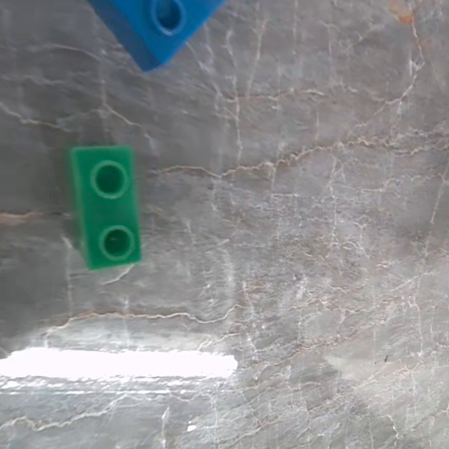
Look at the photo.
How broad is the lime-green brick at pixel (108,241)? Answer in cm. 1.6 cm
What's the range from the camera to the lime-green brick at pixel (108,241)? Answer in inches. 4.5 in
